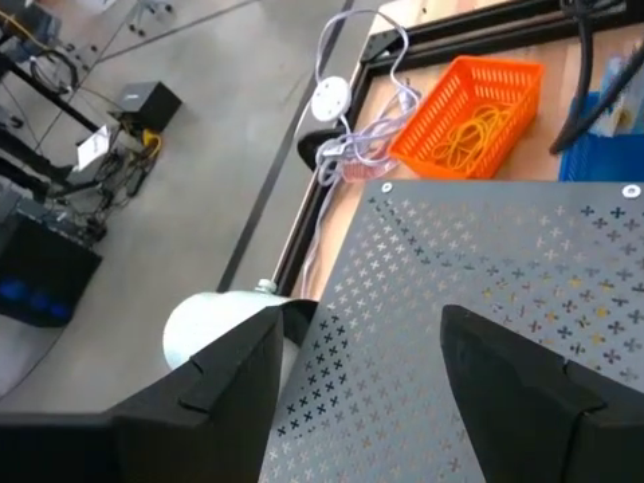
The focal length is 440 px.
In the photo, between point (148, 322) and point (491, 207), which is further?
point (148, 322)

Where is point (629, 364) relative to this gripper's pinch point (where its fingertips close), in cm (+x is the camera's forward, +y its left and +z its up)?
(10.9, -14.7, -4.3)

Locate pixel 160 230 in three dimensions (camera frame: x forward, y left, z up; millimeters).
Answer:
(2608, 970, 68)

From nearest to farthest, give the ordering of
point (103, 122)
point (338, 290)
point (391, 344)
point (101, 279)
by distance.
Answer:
1. point (391, 344)
2. point (338, 290)
3. point (101, 279)
4. point (103, 122)

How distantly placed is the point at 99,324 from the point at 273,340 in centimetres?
272.1

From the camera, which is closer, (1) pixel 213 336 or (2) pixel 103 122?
(1) pixel 213 336

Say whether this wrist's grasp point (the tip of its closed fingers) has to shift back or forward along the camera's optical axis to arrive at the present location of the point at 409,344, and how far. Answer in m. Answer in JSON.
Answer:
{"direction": "forward", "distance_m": 0.179}

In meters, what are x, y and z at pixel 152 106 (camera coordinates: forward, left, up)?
(3.185, 1.244, 0.987)

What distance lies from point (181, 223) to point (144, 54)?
9.046ft

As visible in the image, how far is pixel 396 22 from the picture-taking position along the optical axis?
71.2cm

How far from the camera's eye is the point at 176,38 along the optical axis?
13.444 feet

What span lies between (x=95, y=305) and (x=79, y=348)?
0.26 m

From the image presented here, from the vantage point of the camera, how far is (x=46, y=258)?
2.58 m

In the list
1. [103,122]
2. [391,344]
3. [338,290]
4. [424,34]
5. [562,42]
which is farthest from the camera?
[103,122]

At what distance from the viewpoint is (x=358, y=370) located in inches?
11.72

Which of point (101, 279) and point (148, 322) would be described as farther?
point (101, 279)

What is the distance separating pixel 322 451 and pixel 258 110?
260.5 centimetres

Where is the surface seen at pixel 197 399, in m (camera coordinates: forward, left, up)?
(0.061, 0.017, -0.022)

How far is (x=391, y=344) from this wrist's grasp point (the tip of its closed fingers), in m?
0.20

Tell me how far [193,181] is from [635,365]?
266.4 centimetres

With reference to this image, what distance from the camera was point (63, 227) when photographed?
111.12 inches

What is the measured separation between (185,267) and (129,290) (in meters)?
0.45

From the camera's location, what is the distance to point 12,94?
4.32 metres

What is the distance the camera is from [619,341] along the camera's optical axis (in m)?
0.23

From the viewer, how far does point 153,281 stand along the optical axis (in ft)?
7.85

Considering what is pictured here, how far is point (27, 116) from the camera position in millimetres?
4436

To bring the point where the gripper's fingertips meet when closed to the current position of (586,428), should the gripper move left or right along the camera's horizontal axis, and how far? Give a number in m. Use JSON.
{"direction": "right", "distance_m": 0.024}
